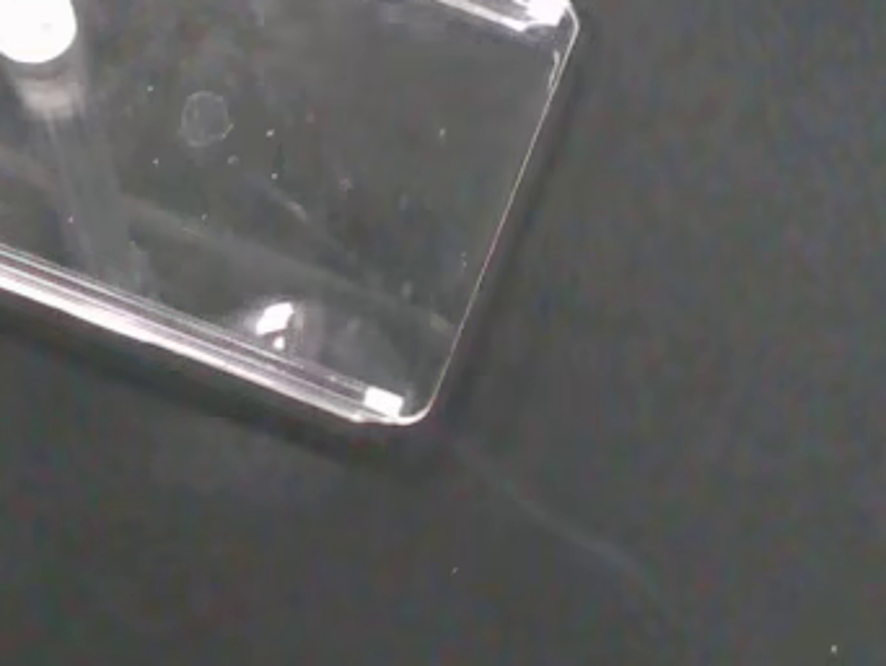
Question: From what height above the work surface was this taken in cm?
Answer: 28.4 cm

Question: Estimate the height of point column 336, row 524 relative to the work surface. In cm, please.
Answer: 0.0 cm

